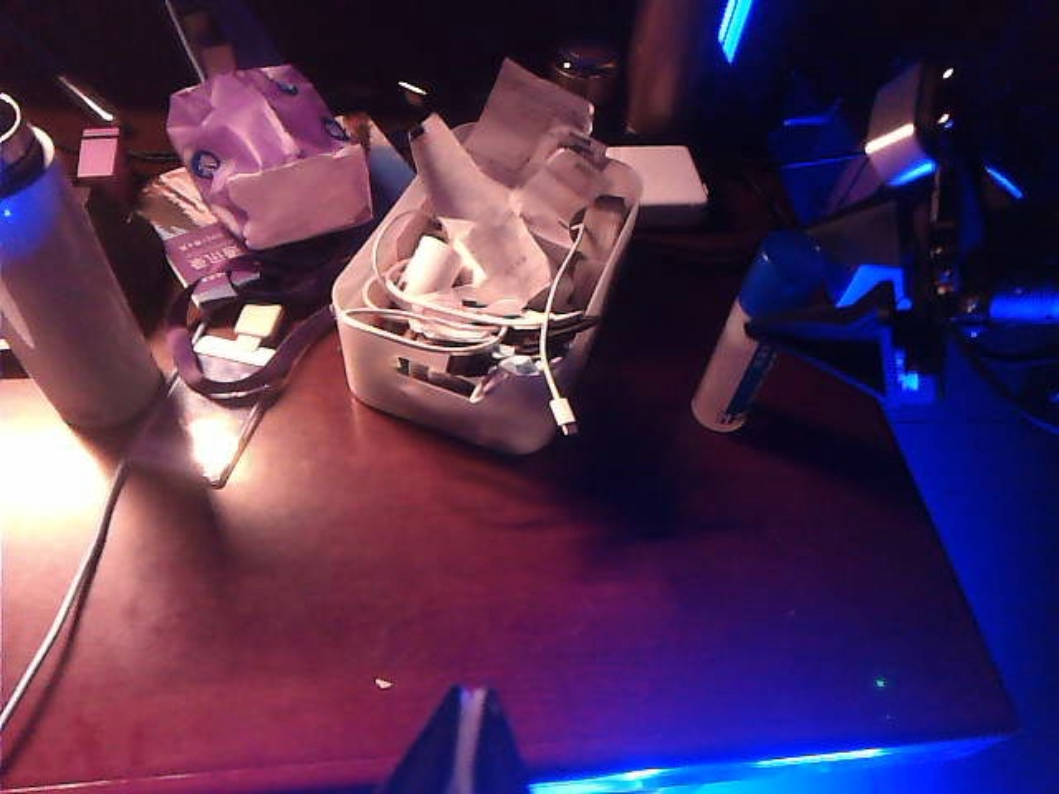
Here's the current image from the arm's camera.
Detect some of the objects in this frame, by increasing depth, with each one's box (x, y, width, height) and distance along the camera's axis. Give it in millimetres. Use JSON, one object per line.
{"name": "white bottle", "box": [0, 94, 161, 334], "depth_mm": 409}
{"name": "white cable", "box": [0, 460, 129, 273], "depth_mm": 424}
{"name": "white bottle", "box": [692, 298, 84, 134], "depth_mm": 468}
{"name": "white plastic basket", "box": [333, 160, 309, 293], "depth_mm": 471}
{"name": "white cable", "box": [371, 210, 211, 119], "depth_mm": 481}
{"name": "white box", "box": [607, 146, 101, 82], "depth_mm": 631}

